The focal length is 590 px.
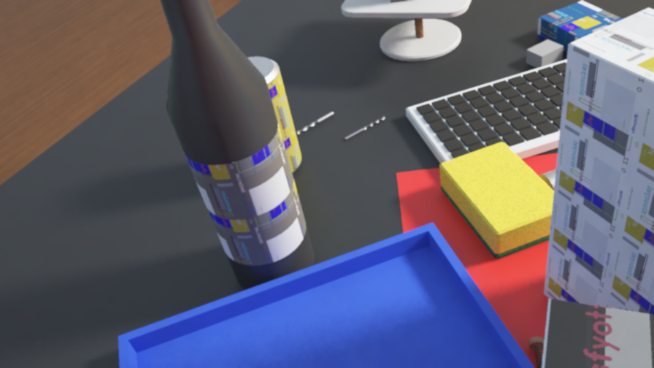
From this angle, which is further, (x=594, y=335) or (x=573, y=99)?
(x=573, y=99)

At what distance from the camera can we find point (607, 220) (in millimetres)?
366

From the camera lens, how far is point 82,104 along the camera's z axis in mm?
2477

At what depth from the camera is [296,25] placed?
0.935 metres

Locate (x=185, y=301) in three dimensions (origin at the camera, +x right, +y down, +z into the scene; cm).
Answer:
(-12.9, 10.7, 53.5)

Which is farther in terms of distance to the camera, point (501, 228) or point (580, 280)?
point (501, 228)

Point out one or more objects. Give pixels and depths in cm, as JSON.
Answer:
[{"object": "bolt", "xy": [538, 348], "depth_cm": 43.0}, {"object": "sponge", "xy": [499, 198], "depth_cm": 51.7}, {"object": "block", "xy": [544, 54], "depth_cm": 71.1}]

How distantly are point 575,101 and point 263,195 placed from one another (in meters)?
0.230

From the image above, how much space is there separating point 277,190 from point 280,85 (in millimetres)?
167

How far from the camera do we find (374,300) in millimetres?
495

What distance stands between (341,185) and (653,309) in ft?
1.073

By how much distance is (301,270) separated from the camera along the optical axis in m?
0.510

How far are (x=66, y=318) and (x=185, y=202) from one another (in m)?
0.168

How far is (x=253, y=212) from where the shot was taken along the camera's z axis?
1.512 ft

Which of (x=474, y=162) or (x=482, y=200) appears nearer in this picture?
(x=482, y=200)

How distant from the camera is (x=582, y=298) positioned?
426mm

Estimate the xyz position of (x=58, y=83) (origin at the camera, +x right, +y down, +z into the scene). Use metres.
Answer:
(-1.216, -0.454, 2.669)

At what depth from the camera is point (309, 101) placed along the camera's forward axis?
2.489 ft
